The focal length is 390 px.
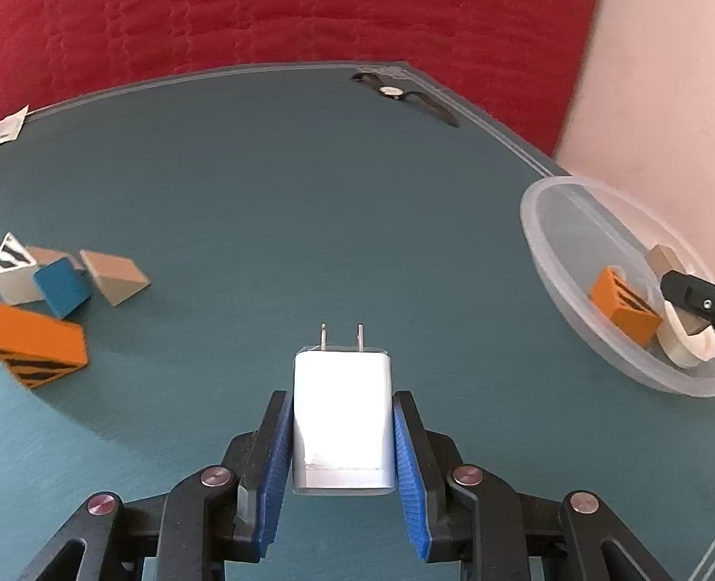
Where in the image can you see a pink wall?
(710, 76)

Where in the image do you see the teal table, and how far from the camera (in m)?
[231, 210], 0.267 m

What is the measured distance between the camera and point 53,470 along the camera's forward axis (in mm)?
126

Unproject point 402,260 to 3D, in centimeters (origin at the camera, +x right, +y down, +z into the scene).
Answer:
(2.9, -2.0, 25.1)

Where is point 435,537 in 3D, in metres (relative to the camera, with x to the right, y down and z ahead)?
(0.016, 0.048, 0.064)

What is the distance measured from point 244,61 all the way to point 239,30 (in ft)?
0.181

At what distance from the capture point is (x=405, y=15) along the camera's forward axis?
0.552 m

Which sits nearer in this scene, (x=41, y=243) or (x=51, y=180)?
(x=41, y=243)

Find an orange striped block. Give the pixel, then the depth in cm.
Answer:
(626, 305), 20.7 cm

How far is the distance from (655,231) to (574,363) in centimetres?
21.6

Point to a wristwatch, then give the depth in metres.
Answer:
(395,94), 0.459 metres

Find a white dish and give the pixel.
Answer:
(687, 348)

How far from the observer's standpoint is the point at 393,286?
23.3 centimetres

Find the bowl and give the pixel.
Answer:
(554, 241)

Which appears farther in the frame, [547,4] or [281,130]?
[547,4]

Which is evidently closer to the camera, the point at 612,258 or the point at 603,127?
the point at 612,258

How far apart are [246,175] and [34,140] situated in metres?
0.314

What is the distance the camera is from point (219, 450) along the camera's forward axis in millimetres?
152

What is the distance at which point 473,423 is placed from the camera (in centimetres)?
17.7

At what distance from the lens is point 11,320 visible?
0.454ft

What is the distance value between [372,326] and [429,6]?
63.3 centimetres

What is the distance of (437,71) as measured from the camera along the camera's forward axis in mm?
648

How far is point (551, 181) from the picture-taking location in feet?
0.965
